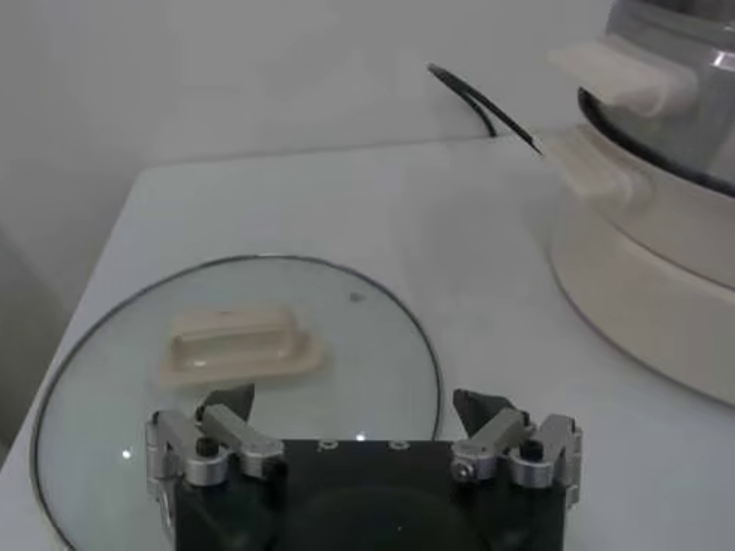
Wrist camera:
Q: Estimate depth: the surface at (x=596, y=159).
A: 33.3 centimetres.
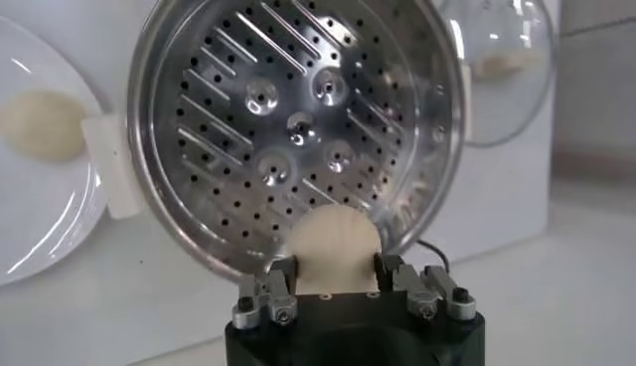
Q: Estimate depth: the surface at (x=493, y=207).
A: 64.9 centimetres.
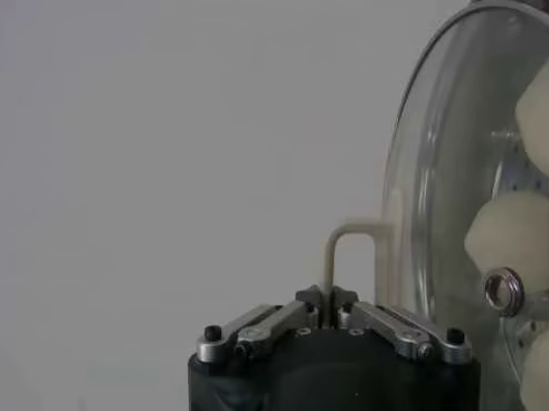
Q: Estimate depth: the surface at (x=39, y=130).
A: 50.6 centimetres.
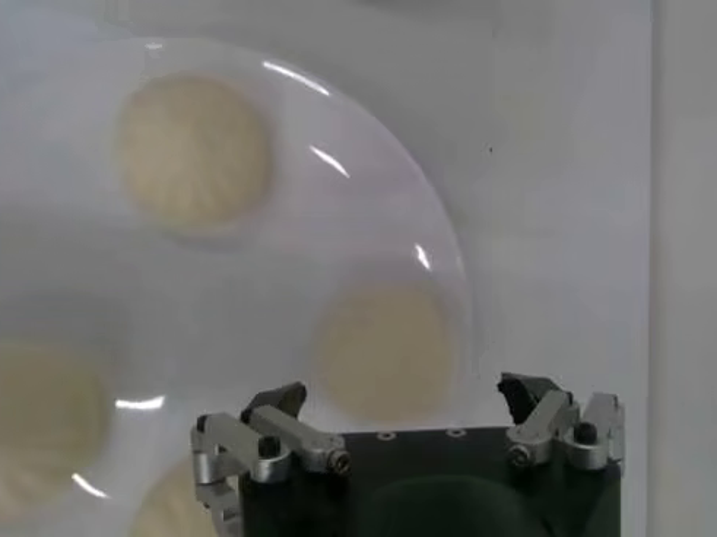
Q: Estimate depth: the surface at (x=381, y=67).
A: 33.4 centimetres.
